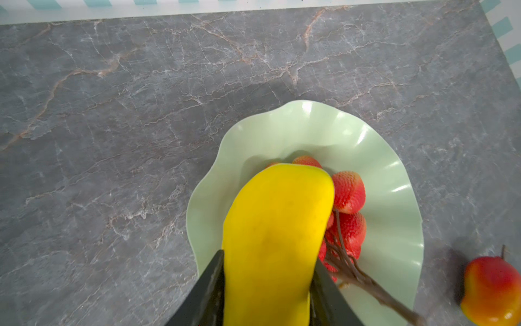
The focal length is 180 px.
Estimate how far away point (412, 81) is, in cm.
30.2
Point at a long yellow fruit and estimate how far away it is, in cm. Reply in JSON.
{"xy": [263, 287], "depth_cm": 7.0}
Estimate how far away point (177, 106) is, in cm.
22.4
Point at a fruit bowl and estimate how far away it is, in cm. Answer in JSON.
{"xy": [304, 128], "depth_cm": 20.0}
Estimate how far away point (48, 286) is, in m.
0.173
